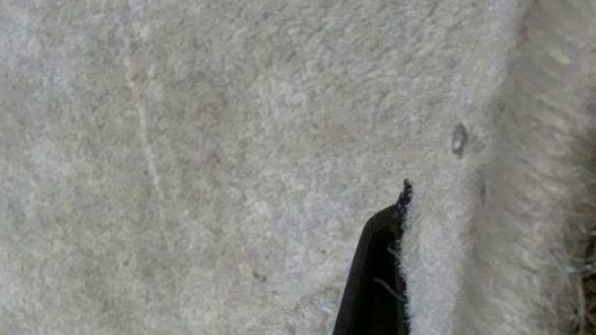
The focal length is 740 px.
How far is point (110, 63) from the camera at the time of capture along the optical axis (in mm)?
310

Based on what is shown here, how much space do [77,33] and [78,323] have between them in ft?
0.473

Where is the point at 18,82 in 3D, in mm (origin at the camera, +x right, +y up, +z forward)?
(-122, 36, 349)

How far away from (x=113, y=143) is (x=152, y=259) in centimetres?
5.2

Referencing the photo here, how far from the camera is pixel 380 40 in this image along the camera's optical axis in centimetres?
23.2

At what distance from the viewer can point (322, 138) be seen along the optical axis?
0.255m

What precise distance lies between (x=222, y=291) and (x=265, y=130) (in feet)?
0.246

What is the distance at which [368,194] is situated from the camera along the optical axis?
0.817 feet

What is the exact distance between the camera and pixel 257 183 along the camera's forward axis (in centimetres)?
27.8

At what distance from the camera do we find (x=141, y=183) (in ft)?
1.039

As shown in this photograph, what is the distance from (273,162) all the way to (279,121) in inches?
0.62

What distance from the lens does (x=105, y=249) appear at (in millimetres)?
344

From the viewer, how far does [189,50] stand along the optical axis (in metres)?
0.282

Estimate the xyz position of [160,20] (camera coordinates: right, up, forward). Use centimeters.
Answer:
(-4.9, 5.3, 28.7)

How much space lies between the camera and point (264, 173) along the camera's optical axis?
275mm

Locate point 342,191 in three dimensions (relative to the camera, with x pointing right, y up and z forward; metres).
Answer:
(0.016, -0.009, 0.256)

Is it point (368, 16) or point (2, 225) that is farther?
point (2, 225)

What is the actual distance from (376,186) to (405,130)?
2.3 centimetres

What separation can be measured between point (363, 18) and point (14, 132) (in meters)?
0.200
